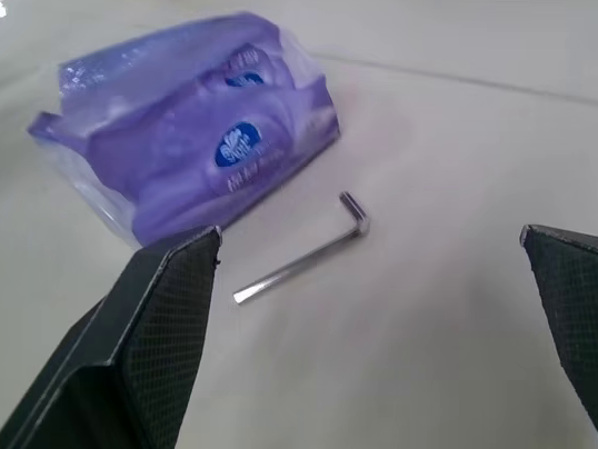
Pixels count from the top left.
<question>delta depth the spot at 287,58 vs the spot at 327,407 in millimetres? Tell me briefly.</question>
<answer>99 mm.</answer>
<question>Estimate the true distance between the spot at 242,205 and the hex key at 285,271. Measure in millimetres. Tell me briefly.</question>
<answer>Approximately 50 mm.</answer>
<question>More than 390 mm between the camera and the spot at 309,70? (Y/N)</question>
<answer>N.</answer>
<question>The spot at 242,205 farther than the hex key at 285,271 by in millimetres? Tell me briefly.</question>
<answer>Something like 32 mm.</answer>
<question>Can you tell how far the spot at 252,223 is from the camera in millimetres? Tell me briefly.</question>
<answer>Looks like 222 mm.</answer>
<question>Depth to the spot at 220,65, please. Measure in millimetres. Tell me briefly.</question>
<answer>226 mm from the camera.</answer>
